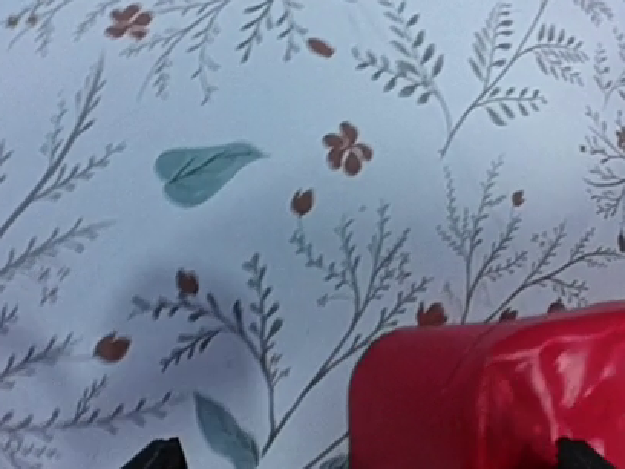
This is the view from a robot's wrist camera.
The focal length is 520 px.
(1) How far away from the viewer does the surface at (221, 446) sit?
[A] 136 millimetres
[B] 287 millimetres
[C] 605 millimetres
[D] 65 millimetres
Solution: [A]
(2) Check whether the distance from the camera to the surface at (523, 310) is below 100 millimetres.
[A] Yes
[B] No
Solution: [B]
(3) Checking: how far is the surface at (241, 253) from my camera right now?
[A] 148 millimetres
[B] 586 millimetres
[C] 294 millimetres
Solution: [A]
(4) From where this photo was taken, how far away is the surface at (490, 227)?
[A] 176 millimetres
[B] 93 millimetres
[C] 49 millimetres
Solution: [A]
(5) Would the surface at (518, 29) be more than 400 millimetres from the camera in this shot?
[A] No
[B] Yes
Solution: [A]
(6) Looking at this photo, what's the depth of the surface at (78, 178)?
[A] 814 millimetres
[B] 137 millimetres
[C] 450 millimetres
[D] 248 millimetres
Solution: [B]
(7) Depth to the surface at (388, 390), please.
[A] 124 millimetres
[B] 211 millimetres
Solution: [A]
